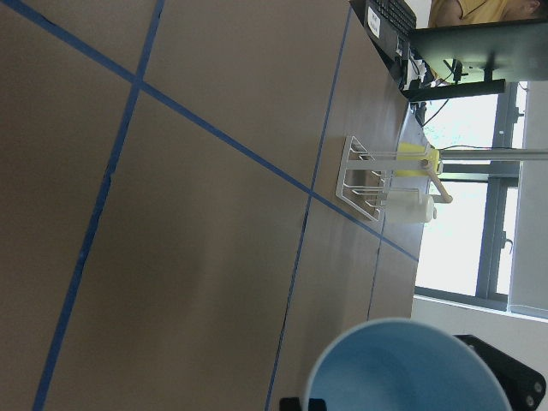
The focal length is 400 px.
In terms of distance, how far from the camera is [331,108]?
2.540 ft

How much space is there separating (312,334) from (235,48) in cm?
53.7

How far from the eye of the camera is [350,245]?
0.897 meters

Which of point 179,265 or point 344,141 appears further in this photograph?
point 344,141

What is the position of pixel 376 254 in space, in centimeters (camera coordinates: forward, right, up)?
(103.4, 26.4, -12.2)

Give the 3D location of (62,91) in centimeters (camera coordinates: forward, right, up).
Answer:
(35.6, -18.9, 10.5)

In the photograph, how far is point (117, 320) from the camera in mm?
419

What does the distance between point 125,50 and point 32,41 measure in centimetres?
9.0

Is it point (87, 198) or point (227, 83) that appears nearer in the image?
point (87, 198)

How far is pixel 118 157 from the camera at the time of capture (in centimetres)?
40.6

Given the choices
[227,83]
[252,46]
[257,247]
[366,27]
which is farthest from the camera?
[366,27]

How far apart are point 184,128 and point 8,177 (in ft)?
0.651

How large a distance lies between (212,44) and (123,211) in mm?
240

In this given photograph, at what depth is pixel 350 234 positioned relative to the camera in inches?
35.12

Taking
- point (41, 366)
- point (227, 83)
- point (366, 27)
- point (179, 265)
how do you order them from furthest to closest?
point (366, 27), point (227, 83), point (179, 265), point (41, 366)

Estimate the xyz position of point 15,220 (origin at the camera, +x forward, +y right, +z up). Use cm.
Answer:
(33.2, -21.6, -1.1)

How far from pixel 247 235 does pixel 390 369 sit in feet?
1.201

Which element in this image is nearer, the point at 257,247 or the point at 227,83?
the point at 227,83

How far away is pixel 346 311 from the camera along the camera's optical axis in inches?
35.71

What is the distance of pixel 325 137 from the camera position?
2.505 feet

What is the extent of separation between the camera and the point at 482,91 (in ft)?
3.758

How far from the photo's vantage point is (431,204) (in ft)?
2.659

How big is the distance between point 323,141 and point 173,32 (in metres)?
0.376
